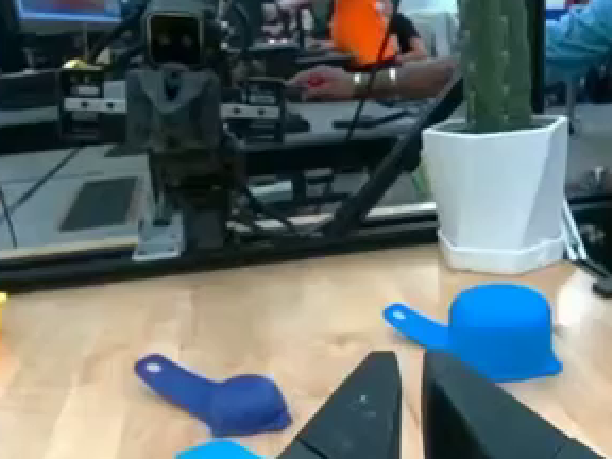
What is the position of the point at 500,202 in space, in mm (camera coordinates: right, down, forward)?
(184, -25, 644)

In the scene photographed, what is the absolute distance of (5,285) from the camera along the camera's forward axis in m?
0.729

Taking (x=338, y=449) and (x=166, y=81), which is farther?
(x=166, y=81)

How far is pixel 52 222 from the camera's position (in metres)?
3.671

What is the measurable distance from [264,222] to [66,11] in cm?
63.0

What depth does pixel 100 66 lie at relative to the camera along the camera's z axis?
0.593 metres

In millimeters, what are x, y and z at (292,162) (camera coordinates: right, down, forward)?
(-19, -99, 1054)

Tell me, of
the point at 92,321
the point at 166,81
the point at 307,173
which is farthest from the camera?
the point at 307,173

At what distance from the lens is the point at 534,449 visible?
70 mm

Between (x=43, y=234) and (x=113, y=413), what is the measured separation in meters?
3.203

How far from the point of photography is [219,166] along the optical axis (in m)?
0.725

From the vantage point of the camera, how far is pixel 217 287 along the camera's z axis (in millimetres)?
692

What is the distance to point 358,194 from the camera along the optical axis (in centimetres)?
76.4

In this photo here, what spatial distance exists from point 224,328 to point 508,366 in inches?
9.83

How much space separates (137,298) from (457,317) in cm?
34.1

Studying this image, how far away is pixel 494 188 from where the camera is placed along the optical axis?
64.1cm

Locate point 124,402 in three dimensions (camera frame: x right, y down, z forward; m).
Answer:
(-0.128, 0.123, 0.488)

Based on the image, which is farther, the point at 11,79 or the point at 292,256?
the point at 11,79

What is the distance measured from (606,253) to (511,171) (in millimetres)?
265

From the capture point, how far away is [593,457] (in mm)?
68

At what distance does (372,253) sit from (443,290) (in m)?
0.133

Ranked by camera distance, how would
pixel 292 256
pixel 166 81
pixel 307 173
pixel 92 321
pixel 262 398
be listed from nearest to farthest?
pixel 262 398, pixel 166 81, pixel 92 321, pixel 292 256, pixel 307 173
